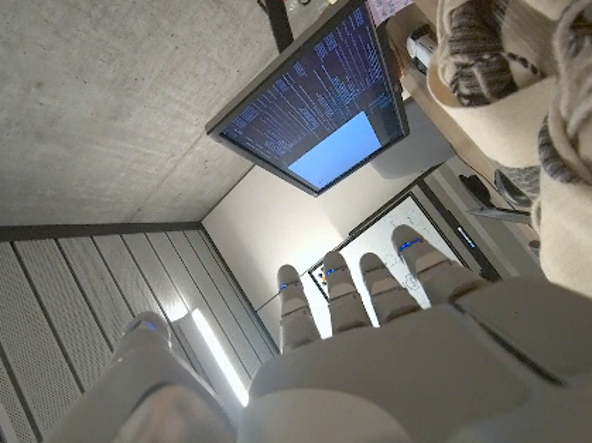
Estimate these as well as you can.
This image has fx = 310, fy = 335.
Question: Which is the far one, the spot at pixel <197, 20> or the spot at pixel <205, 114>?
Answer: The spot at pixel <205, 114>

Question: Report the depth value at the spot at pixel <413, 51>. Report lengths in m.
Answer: Roughly 0.72 m

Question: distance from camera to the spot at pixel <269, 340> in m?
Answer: Roughly 2.45 m

